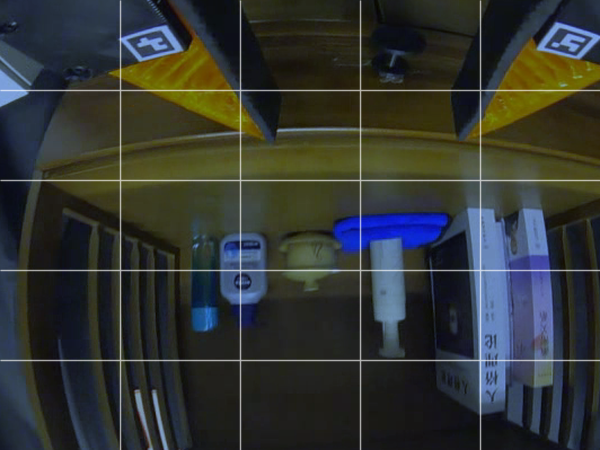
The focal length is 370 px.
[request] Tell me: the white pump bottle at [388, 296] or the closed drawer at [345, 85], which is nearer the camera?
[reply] The closed drawer sits closer.
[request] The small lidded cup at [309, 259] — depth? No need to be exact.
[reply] 47 cm, roughly.
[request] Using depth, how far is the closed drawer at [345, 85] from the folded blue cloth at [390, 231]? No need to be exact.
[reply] I'd say 22 cm.
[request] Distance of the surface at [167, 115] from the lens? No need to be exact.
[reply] It's 23 cm away.
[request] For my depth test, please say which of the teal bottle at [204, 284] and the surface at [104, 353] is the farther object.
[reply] The teal bottle at [204, 284], by depth.
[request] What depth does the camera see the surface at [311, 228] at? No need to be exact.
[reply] That's 47 cm.
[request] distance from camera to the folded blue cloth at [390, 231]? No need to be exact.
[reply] Roughly 41 cm from the viewpoint.
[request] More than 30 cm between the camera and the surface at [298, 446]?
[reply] yep
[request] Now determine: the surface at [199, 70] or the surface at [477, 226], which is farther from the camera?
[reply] That's the surface at [477, 226].
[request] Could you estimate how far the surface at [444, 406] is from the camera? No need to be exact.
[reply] The camera is 50 cm from the surface at [444, 406].
